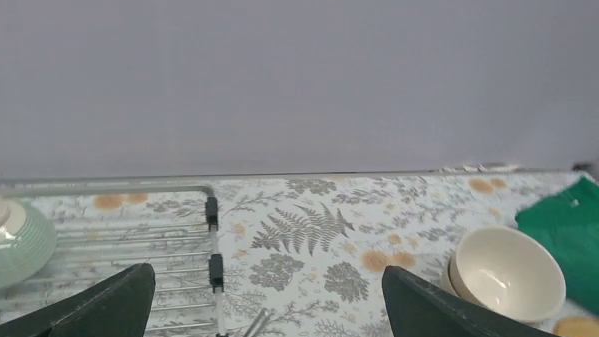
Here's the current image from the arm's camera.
Gust hitting the bowl seen at <6, 238> on its centre-facing side: would it move left or right in the photo?
A: right B: left
B
Would a small pan to the left move the bowl seen at <6, 238> closer to the edge of the picture?
A: yes B: no
B
